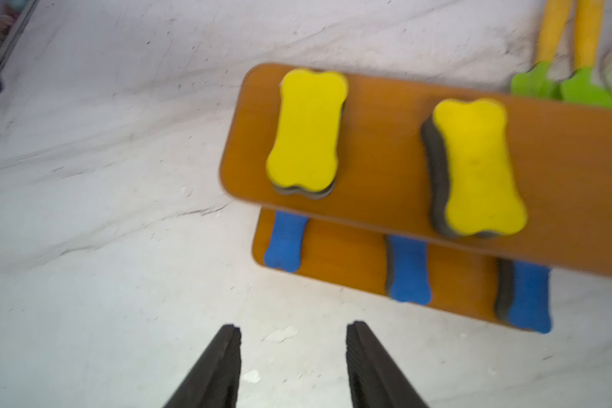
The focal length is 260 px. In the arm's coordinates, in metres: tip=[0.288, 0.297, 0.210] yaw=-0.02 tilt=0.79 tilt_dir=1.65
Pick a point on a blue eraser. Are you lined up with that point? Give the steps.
Blue eraser: at (286, 240)
Going straight down, the gripper lands at: (309, 301)
Offset right in the picture ≈ -0.022 m
Offset up in the picture ≈ 0.057 m
Picture right, in the arm's axes = (cos(yaw), sin(yaw)) = (cos(-0.02), sin(-0.02)) = (1.000, -0.020)
Picture up, in the arm's axes = (-sin(yaw), cos(yaw)) = (0.020, 1.000)
Move = offset right × picture right + offset up × picture up = -0.022 × (1.000, -0.020) + 0.057 × (0.020, 1.000) = (-0.021, 0.057) m
Goal = tip + move = (0.288, 0.297) + (-0.021, 0.057) = (0.267, 0.354) m
Length of the move = √((-0.021)² + 0.057²) = 0.061 m
Lined up (within 0.02 m)? 0.061 ≥ 0.02, so no
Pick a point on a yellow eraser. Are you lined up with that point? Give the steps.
Yellow eraser: at (301, 160)
Going straight down, the gripper lands at: (309, 301)
Offset right in the picture ≈ 0.001 m
Offset up in the picture ≈ 0.079 m
Picture right, in the arm's axes = (cos(yaw), sin(yaw)) = (cos(-0.02), sin(-0.02)) = (1.000, -0.020)
Picture up, in the arm's axes = (-sin(yaw), cos(yaw)) = (0.020, 1.000)
Move = offset right × picture right + offset up × picture up = 0.001 × (1.000, -0.020) + 0.079 × (0.020, 1.000) = (0.003, 0.079) m
Goal = tip + move = (0.288, 0.297) + (0.003, 0.079) = (0.291, 0.376) m
Length of the move = √(0.003² + 0.079²) = 0.079 m
Lined up (within 0.02 m)? 0.079 ≥ 0.02, so no
